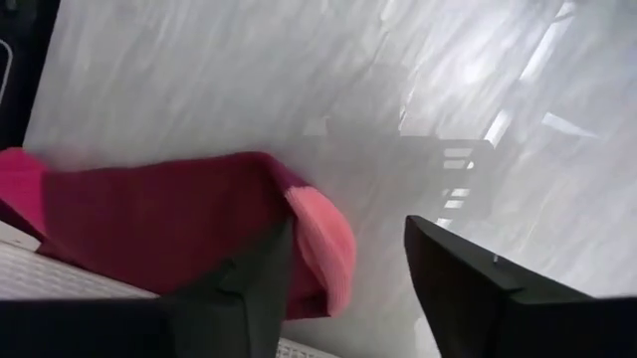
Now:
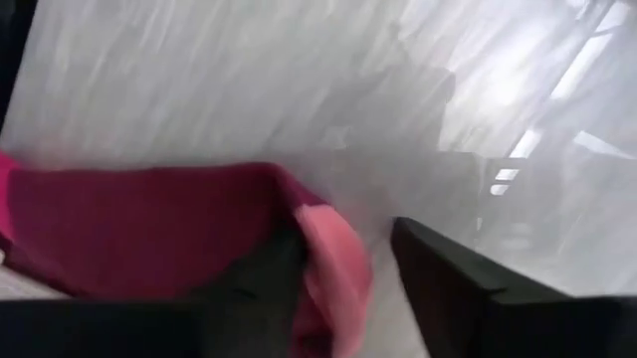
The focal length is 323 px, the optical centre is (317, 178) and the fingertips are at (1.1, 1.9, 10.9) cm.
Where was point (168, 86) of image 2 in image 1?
[181, 83]
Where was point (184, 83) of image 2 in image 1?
[196, 79]
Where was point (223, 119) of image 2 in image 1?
[230, 111]
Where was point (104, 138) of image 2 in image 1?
[124, 134]
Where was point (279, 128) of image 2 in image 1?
[278, 118]
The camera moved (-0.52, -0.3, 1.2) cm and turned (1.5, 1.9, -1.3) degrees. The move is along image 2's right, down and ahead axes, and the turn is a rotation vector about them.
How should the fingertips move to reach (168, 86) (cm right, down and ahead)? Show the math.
Same point in image 1: (181, 83)
Lens distortion: small
Corrected for the turn = (181, 83) rotated by (-1.5, -1.9, 1.3) degrees = (171, 88)
Disparity in x = 171 - 168 = 3 px, too small to triangulate
Depth by eye ≈ 10.4 cm
Right of the camera = (x - centre x) * depth / focal length = (168 - 317) * 10.4 / 323 = -4.8 cm
Down from the camera = (y - centre y) * depth / focal length = (86 - 178) * 10.4 / 323 = -3.0 cm
Offset = (right, down, depth) - fingertips = (-4.8, -3.0, 10.4) - (1.1, 1.9, 10.9) = (-5.9, -4.9, -0.5) cm
Would closing now pinch that exact spot? no
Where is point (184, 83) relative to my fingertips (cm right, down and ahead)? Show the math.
Same point in image 1: (196, 79)
Lens distortion: small
Corrected for the turn = (196, 79) rotated by (-1.5, -1.9, 1.3) degrees = (187, 84)
Disparity in x = 187 - 184 = 3 px, too small to triangulate
Depth by eye ≈ 10.3 cm
Right of the camera = (x - centre x) * depth / focal length = (184 - 317) * 10.3 / 323 = -4.2 cm
Down from the camera = (y - centre y) * depth / focal length = (83 - 178) * 10.3 / 323 = -3.0 cm
Offset = (right, down, depth) - fingertips = (-4.2, -3.0, 10.3) - (1.1, 1.9, 10.9) = (-5.3, -4.9, -0.6) cm
Would closing now pinch that exact spot? no
